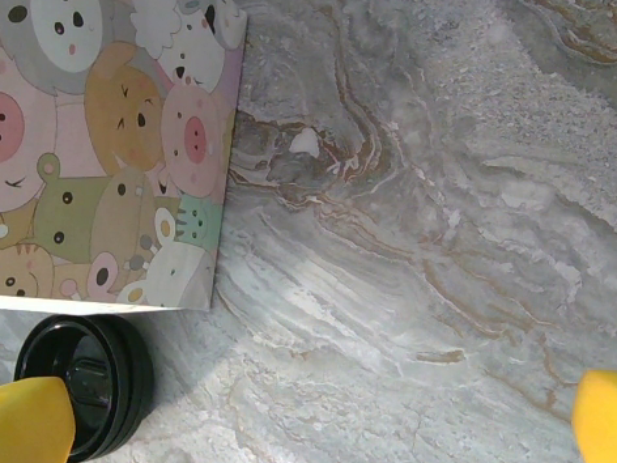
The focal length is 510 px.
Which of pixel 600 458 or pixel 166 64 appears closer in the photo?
pixel 600 458

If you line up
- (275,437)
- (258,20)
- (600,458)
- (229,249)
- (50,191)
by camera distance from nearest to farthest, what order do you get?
(600,458)
(50,191)
(275,437)
(229,249)
(258,20)

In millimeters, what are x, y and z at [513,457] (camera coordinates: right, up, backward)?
(95, -104, -239)

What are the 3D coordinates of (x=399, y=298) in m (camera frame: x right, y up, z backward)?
(0.049, -0.036, -0.275)

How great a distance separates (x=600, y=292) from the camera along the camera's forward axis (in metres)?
0.233

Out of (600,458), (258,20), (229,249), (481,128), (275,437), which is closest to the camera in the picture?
(600,458)

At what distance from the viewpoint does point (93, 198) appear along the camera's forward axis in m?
0.243

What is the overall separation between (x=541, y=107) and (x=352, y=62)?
116 millimetres

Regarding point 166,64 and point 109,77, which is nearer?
point 109,77

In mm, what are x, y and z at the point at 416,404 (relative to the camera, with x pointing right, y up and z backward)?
(55, -88, -262)

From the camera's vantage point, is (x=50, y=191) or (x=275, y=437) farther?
(x=275, y=437)

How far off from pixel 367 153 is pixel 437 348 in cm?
11.5

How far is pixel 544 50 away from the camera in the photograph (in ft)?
0.856

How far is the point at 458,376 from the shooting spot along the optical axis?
0.838 ft

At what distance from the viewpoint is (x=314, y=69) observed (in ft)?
1.065

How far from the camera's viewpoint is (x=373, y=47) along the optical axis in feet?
1.010

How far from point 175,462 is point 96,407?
0.061 m

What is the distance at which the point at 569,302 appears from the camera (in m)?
0.238

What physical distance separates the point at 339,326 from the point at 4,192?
0.578 feet

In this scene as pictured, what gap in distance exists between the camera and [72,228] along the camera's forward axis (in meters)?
0.235

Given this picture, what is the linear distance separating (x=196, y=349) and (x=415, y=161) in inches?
7.07

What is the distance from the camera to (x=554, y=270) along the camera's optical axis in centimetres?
24.3

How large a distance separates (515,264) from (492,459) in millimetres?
93
